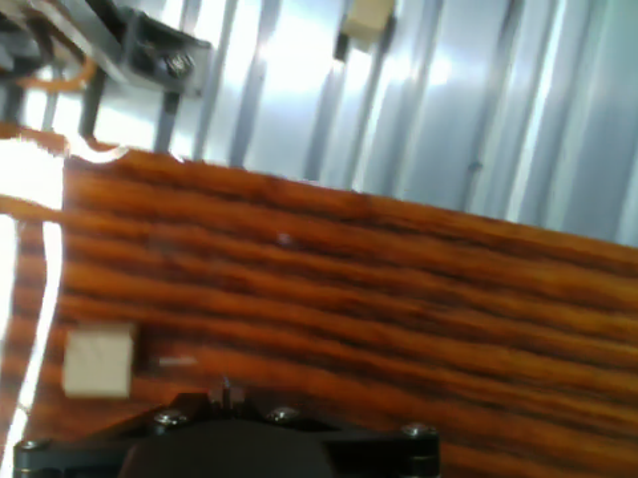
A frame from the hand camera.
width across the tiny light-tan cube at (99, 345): 0.033 m
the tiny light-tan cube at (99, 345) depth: 0.285 m
